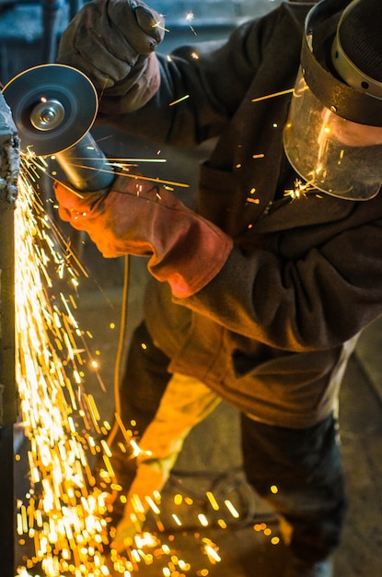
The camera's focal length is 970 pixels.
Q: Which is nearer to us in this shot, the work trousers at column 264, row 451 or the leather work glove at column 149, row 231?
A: Going with the leather work glove.
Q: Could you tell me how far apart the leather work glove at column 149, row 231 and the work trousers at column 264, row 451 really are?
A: Roughly 1.7 feet in a straight line.
